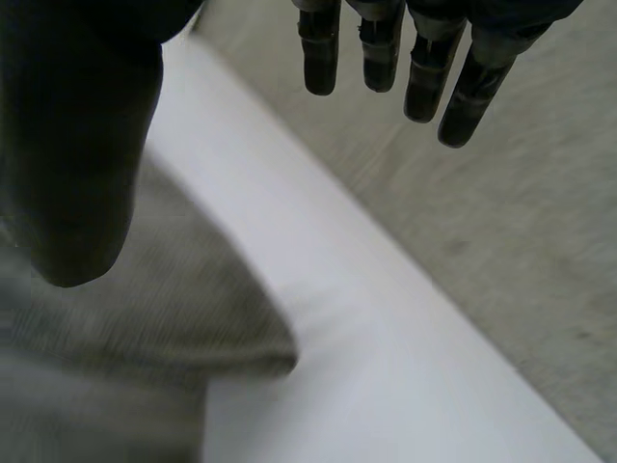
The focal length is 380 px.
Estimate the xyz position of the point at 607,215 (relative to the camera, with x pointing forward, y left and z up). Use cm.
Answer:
(49.2, -39.6, 1.7)

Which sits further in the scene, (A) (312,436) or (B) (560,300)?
(B) (560,300)

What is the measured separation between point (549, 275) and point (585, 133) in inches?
7.78

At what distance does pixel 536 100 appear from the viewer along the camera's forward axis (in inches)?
20.80

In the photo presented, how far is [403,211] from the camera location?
0.654m

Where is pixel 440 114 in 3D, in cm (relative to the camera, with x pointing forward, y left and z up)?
(60.6, -21.6, 18.3)

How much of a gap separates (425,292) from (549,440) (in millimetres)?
238

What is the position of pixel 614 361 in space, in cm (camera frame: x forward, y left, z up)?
(50.0, -41.1, -17.7)

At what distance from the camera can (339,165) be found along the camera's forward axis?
0.720 metres

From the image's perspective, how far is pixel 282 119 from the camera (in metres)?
0.787

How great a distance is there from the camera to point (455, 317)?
1.923 ft

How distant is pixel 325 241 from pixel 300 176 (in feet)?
0.534

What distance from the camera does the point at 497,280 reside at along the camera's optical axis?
57.6 cm

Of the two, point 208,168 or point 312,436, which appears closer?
point 312,436

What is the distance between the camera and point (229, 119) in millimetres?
649

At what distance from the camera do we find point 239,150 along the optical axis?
57.5cm

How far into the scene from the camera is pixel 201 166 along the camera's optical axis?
0.483 m

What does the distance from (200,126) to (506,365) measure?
1.902 feet

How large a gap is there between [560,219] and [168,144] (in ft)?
1.761

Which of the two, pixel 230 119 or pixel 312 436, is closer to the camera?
pixel 312 436

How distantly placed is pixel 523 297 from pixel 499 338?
75mm
